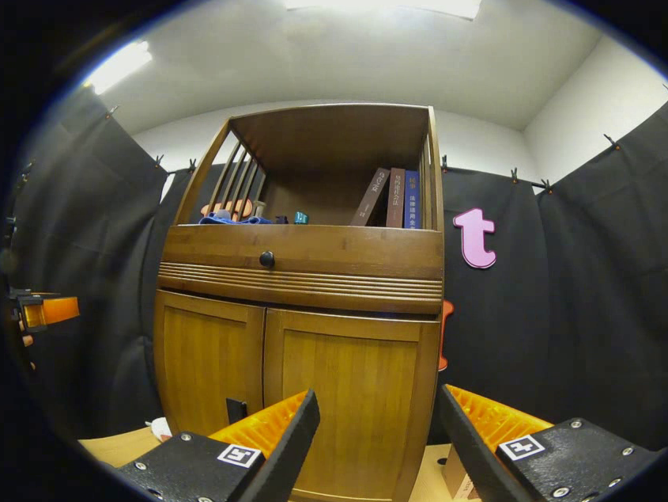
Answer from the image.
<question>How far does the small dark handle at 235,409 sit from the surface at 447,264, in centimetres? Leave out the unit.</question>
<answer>72.3</answer>
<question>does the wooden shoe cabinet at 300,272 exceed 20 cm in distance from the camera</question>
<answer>Yes</answer>
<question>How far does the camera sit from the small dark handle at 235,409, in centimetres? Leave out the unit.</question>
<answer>30.4</answer>
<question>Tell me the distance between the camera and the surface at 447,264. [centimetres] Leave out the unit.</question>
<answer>74.6</answer>
